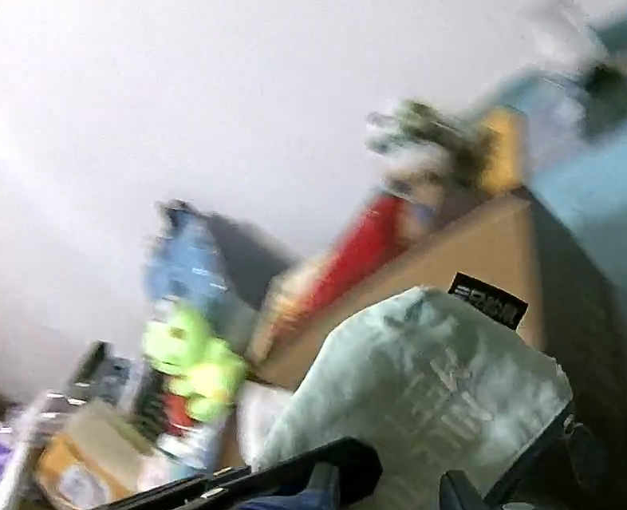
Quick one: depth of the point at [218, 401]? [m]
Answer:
about 0.832 m
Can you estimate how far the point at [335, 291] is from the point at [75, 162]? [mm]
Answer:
about 576 mm
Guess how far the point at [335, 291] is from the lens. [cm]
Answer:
about 69.1 cm
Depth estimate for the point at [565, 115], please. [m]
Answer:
about 0.592 m
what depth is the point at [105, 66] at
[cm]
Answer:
about 83.2 cm
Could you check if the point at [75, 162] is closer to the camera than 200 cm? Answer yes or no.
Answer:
yes
